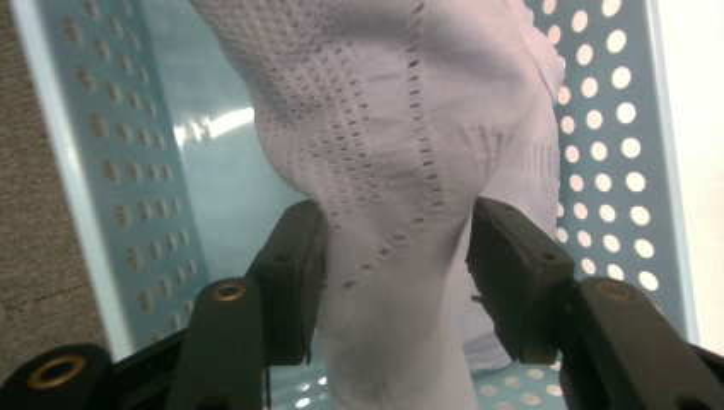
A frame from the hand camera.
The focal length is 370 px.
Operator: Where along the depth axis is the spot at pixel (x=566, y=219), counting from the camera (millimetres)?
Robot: About 201 mm from the camera.
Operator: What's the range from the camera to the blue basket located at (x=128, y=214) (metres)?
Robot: Approximately 0.128 m.
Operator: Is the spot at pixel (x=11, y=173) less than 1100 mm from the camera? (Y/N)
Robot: Y
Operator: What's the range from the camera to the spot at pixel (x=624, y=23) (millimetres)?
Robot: It's 148 mm away.
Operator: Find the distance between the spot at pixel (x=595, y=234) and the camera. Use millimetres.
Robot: Close to 185 mm.
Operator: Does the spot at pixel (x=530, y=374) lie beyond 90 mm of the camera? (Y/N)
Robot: Y
